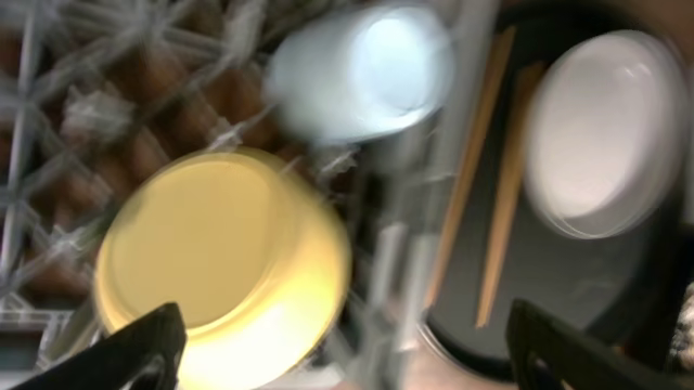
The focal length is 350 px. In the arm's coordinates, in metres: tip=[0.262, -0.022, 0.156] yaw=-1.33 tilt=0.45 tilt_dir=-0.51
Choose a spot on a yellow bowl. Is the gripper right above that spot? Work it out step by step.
Yellow bowl: pixel (225, 244)
Where the gripper would land: (301, 256)
Offset right in the picture ≈ -0.031 m
Offset up in the picture ≈ 0.004 m
Picture right, in the arm's axes = (cos(yaw), sin(yaw)) = (cos(-1.33), sin(-1.33)) = (0.238, -0.971)
Picture up, in the arm's axes = (-sin(yaw), cos(yaw)) = (0.971, 0.238)
Move = offset right * picture right + offset up * picture up = -0.031 * (0.238, -0.971) + 0.004 * (0.971, 0.238) = (-0.003, 0.031) m
Target = tip + move = (0.262, -0.022) + (-0.003, 0.031) = (0.259, 0.009) m
Distance to move = sqrt((-0.003)^2 + 0.031^2) = 0.031 m
Lined up (within 0.02 m)? 0.031 >= 0.02, so no
